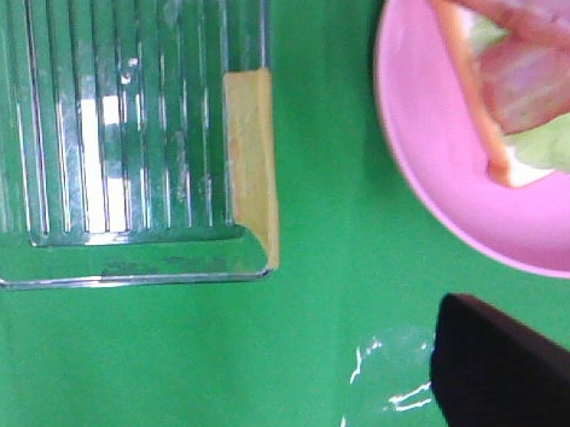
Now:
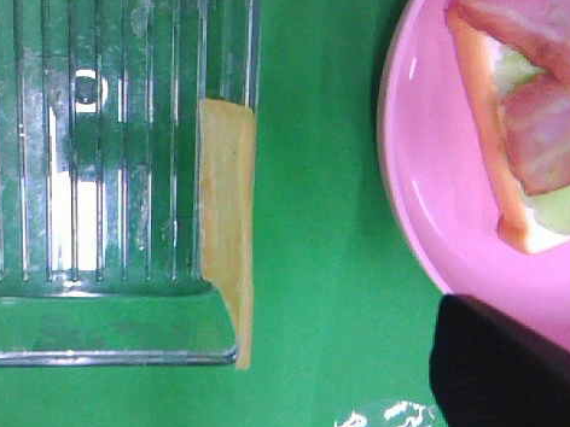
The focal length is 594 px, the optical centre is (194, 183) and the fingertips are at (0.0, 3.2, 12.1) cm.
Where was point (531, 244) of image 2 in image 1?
[514, 178]
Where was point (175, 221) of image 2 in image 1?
[209, 177]
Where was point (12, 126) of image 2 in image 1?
[71, 104]
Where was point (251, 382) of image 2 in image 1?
[283, 310]
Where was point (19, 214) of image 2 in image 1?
[80, 175]
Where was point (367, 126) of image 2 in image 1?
[366, 90]
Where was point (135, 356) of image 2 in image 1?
[185, 277]
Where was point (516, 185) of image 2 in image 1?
[495, 128]
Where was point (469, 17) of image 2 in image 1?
out of view
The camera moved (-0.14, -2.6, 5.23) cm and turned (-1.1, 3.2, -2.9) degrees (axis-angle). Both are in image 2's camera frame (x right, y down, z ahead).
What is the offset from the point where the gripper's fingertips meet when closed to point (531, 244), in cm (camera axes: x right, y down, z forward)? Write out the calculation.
Match in image 1: (514, 178)
Lens distortion: small
Without the rotation = (514, 178) rotated by (1.1, -3.2, 2.9) degrees = (473, 182)
Disparity in y = 182 − 244 = -62 px
Pixels from centre = 182 − 183 = -1 px
Depth = (focal length × move down − pixels from centre × move ahead) ÷ disparity = (594 × (-2.6) − (-1) × 5.23) ÷ (-62) = (-1544.4 − (-5.23)) ÷ (-62) = -1539.17 ÷ (-62) = 24.8 cm
Right of the camera ≈ 13.9 cm
Down from the camera ≈ 2.5 cm
Offset = (right, down, depth) − fingertips = (13.9, 2.5, 24.8) − (0.0, 3.2, 12.1) = (13.9, -0.7, 12.7) cm
Between the fingers? no
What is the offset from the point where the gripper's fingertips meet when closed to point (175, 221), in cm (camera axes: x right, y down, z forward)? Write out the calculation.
Match in image 1: (209, 177)
Lens distortion: small
Without the rotation = (209, 177) rotated by (1.1, -3.2, 2.9) degrees = (176, 166)
Disparity in y = 166 − 221 = -55 px
Pixels from centre = 166 − 183 = -17 px
Depth = (focal length × move down − pixels from centre × move ahead) ÷ disparity = (594 × (-2.6) − (-17) × 5.23) ÷ (-55) = (-1544.4 − (-88.91)) ÷ (-55) = -1455.49 ÷ (-55) = 26.5 cm
Right of the camera = (x − centre x) × depth ÷ focal length = (175 − 194) × 26.5 ÷ 594 = -0.8 cm
Down from the camera = (y − centre y) × depth ÷ focal length = (221 − 183) × 26.5 ÷ 594 = 1.7 cm
Offset = (right, down, depth) − fingertips = (-0.8, 1.7, 26.5) − (0.0, 3.2, 12.1) = (-0.8, -1.5, 14.4) cm
Between the fingers? no
